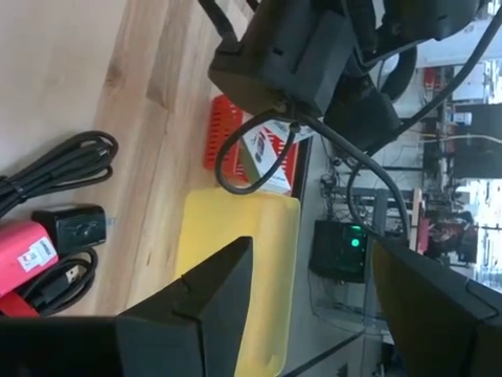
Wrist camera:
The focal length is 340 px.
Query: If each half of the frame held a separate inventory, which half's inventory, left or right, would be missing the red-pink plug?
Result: Right
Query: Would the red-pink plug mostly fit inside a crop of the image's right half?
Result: No
